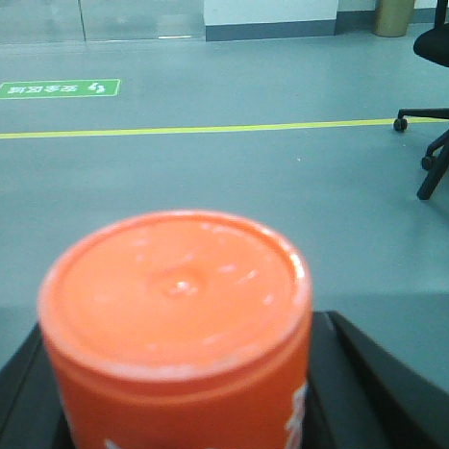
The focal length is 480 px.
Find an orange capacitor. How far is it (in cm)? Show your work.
Position in the image: (175, 288)
Edge pixels: (42, 336), (310, 336)
Apparent span = 310 - 42 = 268 px
True span ≈ 4.2 cm
Depth = focal length × true span / apparent span = 480 × 4.2 / 268 = 7.5 cm
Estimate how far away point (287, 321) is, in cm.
7.3
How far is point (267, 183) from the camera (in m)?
1.922
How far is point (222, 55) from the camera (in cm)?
322.6
